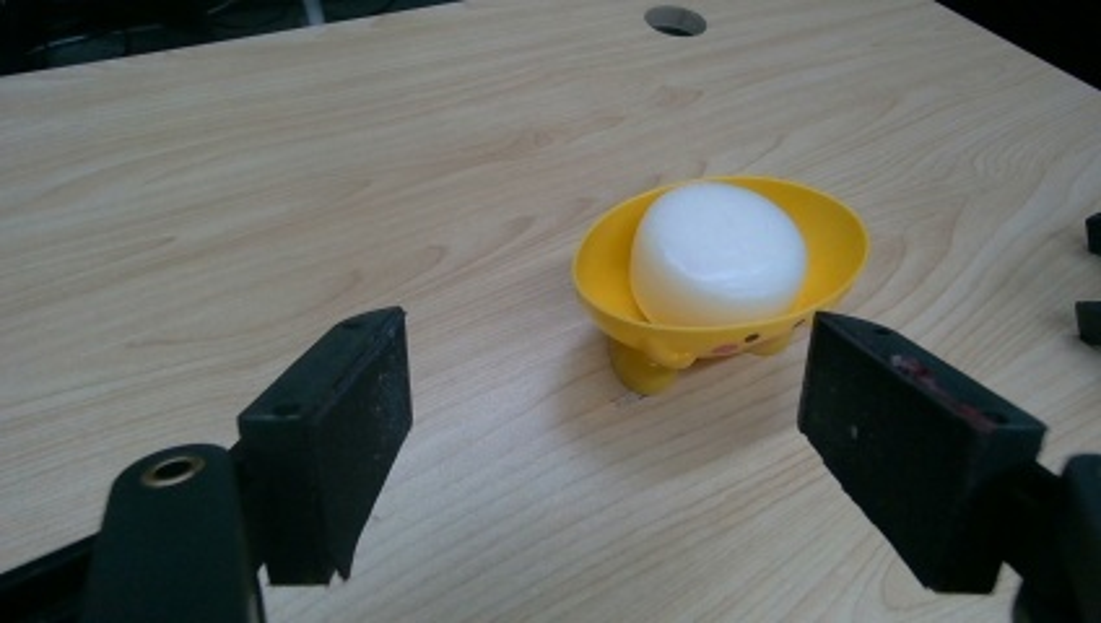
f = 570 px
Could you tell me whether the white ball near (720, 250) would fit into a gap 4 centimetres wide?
no

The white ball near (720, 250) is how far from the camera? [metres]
0.206

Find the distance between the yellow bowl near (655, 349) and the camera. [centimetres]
20.4

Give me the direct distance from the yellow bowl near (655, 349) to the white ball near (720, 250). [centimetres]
4.3

